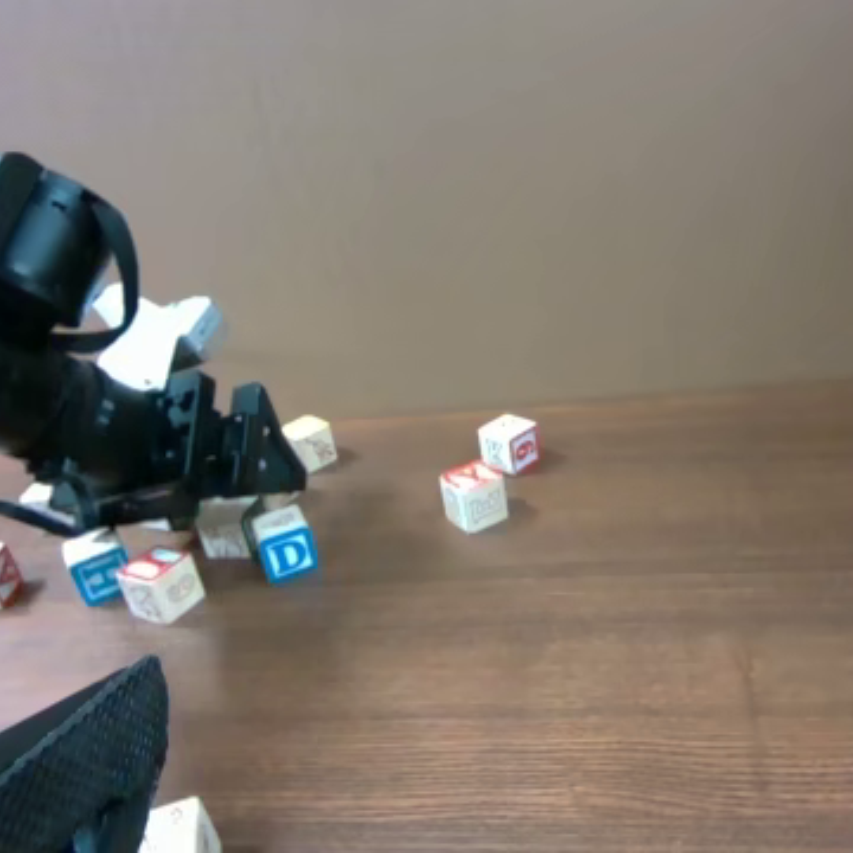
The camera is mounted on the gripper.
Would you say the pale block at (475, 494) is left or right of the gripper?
Left
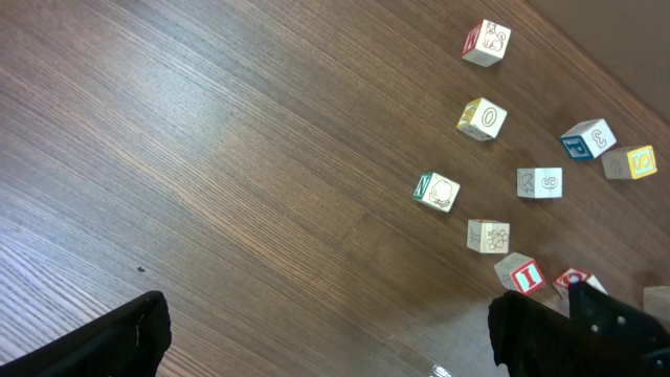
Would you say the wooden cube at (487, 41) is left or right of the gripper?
Right
